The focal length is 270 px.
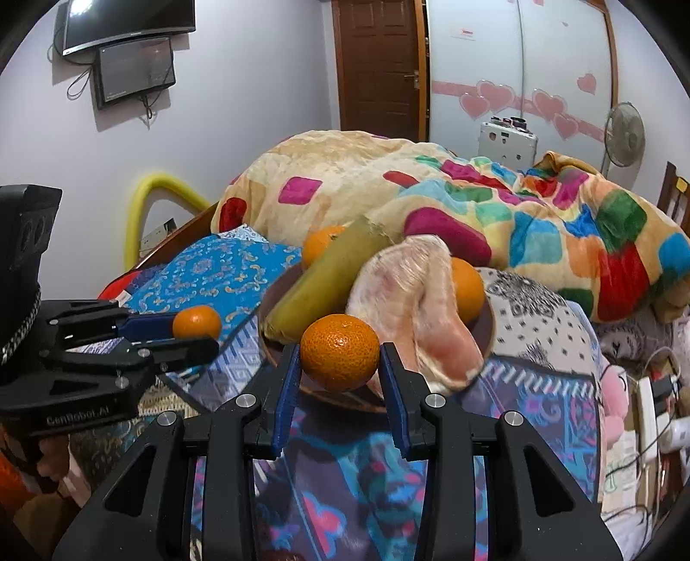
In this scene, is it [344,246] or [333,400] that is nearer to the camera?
[333,400]

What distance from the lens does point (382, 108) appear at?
2130mm

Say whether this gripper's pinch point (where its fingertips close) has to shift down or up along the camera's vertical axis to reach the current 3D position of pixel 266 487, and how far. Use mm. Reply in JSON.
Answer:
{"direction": "down", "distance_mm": 82}

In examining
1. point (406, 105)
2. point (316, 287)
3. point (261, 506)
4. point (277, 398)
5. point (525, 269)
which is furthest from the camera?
point (406, 105)

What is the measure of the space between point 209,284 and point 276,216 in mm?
311

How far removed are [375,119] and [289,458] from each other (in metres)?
2.754

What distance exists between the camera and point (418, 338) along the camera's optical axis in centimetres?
15.5

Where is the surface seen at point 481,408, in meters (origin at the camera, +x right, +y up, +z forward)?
(0.100, -0.084, 0.150)

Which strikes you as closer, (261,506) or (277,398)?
(277,398)

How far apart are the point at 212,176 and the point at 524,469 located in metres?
1.638

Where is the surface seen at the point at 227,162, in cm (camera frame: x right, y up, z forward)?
(-66.3, 74.6, 139.7)

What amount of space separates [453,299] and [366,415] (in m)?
0.094

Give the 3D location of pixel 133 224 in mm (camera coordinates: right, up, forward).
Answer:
(-911, 276, 915)

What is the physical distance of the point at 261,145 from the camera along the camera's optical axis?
162.2cm

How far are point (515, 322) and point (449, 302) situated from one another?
10.5 centimetres

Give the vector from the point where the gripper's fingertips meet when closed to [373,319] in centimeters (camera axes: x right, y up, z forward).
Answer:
(2.0, 1.7, 2.6)

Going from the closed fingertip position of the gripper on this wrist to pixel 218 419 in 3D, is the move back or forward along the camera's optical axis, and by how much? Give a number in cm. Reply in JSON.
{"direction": "back", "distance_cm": 6.6}

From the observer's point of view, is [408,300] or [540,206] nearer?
[408,300]

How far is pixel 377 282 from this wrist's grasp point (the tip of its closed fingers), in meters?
0.058

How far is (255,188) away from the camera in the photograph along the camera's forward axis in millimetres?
642

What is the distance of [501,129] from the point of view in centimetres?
113.6

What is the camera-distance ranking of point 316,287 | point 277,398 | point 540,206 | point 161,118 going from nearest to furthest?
point 277,398
point 316,287
point 540,206
point 161,118

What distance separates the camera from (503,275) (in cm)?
27.1

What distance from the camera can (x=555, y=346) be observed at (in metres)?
0.171

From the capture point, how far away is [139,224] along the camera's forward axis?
0.958m

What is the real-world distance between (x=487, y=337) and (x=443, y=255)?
7.1cm

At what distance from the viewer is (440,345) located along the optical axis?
150mm
